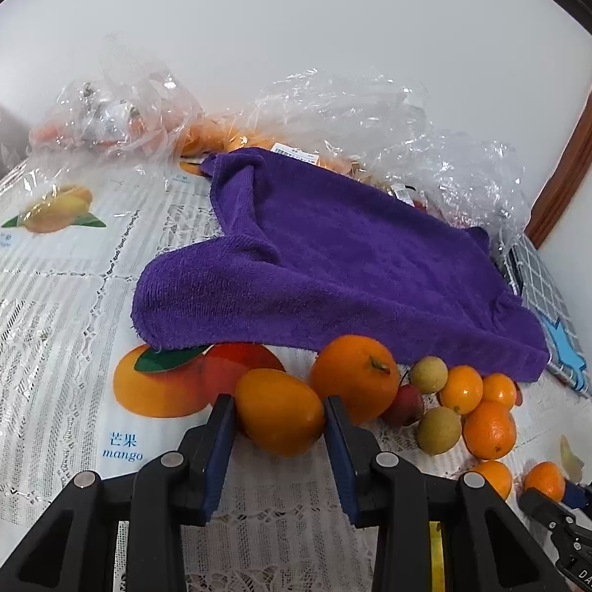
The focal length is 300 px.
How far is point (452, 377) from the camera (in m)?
0.16
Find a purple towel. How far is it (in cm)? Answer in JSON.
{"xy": [317, 257], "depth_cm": 22.1}
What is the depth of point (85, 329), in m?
0.12
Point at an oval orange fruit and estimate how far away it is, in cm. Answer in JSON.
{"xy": [462, 393], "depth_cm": 15.6}
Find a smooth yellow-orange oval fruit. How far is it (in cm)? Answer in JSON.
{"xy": [279, 412], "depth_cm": 10.5}
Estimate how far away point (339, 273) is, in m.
0.22
